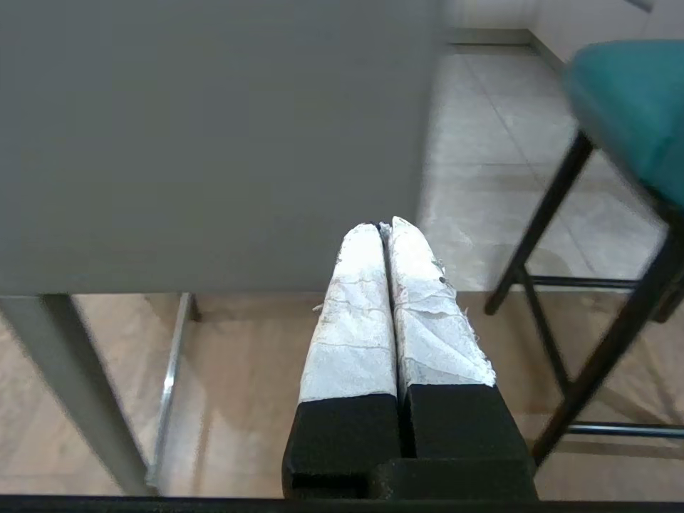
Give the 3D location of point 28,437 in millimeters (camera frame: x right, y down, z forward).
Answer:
(-584, 337, 849)

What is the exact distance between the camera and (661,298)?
0.565 metres

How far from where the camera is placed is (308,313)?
1.082 m

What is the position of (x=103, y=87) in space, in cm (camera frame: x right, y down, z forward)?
(-13.8, -9.7, 26.7)

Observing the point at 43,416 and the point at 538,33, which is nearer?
the point at 43,416

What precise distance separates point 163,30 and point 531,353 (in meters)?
0.978

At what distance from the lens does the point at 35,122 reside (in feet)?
0.921

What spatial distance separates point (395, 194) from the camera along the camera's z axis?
31.9 cm

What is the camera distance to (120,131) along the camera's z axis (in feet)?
0.937

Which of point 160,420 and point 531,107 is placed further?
point 531,107

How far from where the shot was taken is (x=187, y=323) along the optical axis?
41.15 inches

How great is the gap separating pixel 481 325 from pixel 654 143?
64.2 cm

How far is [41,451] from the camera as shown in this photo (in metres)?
0.829

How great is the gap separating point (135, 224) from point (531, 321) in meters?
0.962

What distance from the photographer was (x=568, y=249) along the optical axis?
126.5 centimetres

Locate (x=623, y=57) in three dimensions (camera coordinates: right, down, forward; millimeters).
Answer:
(381, -269, 624)

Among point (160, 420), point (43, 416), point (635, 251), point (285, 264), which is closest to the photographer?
point (285, 264)

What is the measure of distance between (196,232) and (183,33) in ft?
0.460

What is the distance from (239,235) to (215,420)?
0.652 m

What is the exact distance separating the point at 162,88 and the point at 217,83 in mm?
32

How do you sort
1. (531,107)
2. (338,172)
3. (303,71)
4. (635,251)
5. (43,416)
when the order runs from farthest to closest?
(531,107) → (635,251) → (43,416) → (338,172) → (303,71)

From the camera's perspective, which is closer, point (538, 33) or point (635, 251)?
point (635, 251)

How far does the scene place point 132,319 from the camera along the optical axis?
3.454 ft
